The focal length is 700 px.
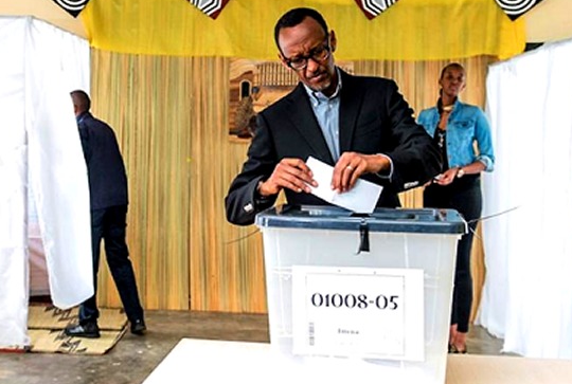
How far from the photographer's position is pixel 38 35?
11.7 feet

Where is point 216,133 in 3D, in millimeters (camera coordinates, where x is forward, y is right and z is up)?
(4599, -459, 385)

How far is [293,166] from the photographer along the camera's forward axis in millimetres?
1084

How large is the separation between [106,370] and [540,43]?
128 inches

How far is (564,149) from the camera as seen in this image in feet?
10.3

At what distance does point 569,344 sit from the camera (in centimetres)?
309

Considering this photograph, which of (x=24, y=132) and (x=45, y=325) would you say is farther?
(x=45, y=325)

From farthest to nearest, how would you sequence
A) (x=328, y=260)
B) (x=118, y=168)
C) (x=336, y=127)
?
(x=118, y=168) → (x=336, y=127) → (x=328, y=260)

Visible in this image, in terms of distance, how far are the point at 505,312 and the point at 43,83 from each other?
283 cm

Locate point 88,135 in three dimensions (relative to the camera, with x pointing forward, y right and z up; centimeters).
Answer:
(397, -113, 32)

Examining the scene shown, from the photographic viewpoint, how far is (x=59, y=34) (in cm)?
390

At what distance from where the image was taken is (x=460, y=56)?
4.38 m

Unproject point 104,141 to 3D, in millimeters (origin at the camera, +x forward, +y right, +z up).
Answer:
(4022, -1054, 295)

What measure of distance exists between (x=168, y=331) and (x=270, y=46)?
1.88 metres

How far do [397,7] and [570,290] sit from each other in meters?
2.12

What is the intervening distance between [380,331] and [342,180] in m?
0.23

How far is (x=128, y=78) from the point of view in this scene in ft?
15.1

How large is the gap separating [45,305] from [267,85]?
2.13 metres

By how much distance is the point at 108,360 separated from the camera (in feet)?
11.7

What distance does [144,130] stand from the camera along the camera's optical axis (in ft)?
15.2

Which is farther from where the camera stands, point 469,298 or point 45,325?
point 45,325

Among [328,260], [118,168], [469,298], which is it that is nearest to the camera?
[328,260]

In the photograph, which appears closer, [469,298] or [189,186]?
[469,298]
